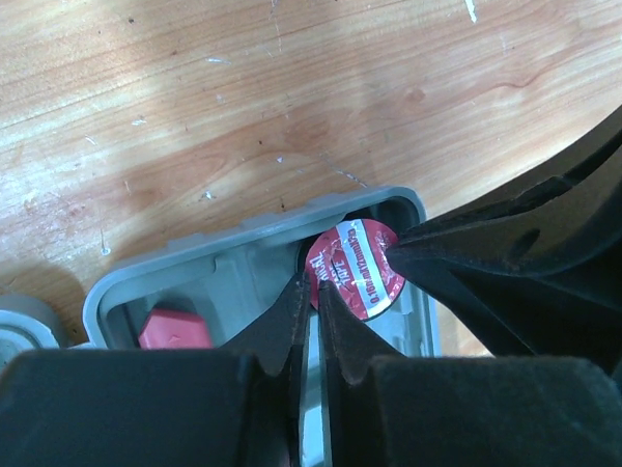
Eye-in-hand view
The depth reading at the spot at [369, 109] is 16.2 cm.
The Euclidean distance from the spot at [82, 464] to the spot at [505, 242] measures 8.5 cm.
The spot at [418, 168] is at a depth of 17.7 cm.
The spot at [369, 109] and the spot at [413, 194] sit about 3.9 cm from each other.
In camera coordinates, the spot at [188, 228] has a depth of 14.7 cm.
